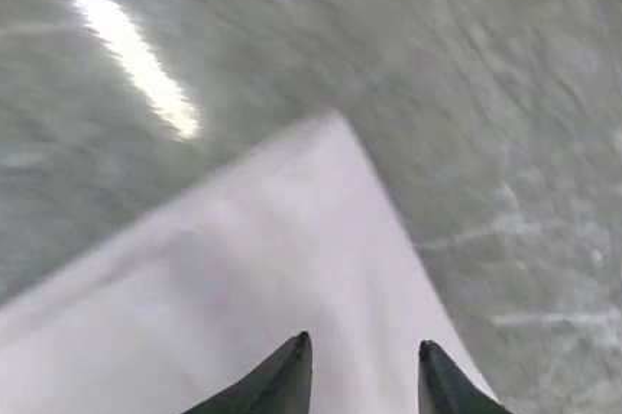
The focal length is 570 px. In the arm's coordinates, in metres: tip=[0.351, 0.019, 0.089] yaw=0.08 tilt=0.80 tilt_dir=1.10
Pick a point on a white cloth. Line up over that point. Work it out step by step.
White cloth: pixel (284, 245)
Where the gripper would land: (276, 290)
Gap right in the picture ≈ 0.003 m
Gap up in the picture ≈ 0.018 m
Picture right, in the arm's axes = (cos(yaw), sin(yaw)) = (cos(0.08), sin(0.08)) = (0.997, 0.080)
Picture up, in the arm's axes = (-sin(yaw), cos(yaw)) = (-0.080, 0.997)
Move = gap right × picture right + gap up × picture up = 0.003 × (0.997, 0.080) + 0.018 × (-0.080, 0.997) = (0.002, 0.018) m
Target = tip + move = (0.351, 0.019) + (0.002, 0.018) = (0.353, 0.037) m
Length of the move = √(0.002² + 0.018²) = 0.018 m
Lined up already (within 0.02 m)? 0.018 < 0.02, so yes
